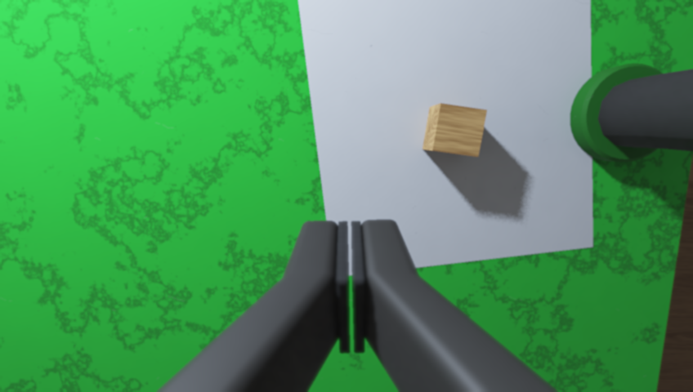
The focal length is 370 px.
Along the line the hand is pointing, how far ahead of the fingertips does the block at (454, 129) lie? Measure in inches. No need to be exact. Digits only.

9

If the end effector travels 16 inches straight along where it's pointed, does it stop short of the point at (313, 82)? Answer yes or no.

No.

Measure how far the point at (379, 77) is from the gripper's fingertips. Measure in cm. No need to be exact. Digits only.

29

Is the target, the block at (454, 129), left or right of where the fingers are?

right

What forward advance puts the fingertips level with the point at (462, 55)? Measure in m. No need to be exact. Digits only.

0.29

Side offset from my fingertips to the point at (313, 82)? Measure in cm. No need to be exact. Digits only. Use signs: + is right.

-3

